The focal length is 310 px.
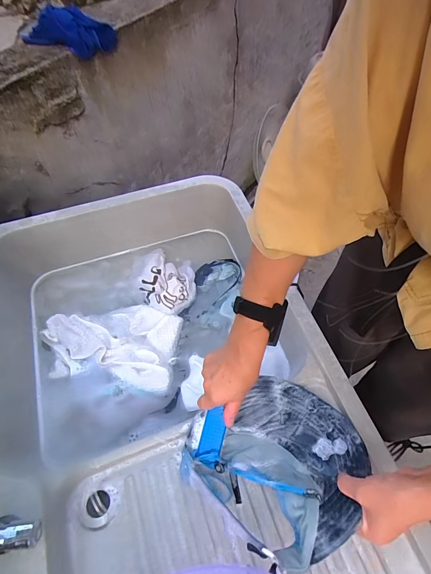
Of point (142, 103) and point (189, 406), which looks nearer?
point (189, 406)

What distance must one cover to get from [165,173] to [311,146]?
43.98 inches

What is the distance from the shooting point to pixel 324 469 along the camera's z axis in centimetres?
39.9

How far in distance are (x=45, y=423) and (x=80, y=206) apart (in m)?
0.457

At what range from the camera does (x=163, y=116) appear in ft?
3.923

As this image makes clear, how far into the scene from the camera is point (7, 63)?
777mm

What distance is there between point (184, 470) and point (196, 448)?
0.038 meters

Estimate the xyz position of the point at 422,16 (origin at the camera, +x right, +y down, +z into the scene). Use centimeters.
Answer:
(12.1, -15.7, 18.5)

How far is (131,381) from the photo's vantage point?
632mm

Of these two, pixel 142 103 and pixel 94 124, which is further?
pixel 142 103

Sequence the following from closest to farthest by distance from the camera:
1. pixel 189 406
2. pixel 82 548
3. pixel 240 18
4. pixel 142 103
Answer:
pixel 82 548 < pixel 189 406 < pixel 142 103 < pixel 240 18

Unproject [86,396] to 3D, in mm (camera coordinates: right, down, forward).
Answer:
(-253, 218, 627)

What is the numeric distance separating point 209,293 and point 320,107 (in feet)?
1.736

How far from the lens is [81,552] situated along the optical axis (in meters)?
0.430

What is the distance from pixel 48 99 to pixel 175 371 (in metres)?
0.715

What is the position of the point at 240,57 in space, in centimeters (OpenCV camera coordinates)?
(11.1, -98.2, 140.7)

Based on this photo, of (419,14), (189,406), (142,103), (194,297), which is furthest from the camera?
(142,103)

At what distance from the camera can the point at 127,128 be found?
3.463ft

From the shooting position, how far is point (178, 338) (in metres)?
0.691

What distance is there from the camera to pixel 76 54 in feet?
2.692

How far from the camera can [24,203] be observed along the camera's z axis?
843 mm

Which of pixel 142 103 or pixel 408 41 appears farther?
pixel 142 103

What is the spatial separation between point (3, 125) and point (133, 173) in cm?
44.4
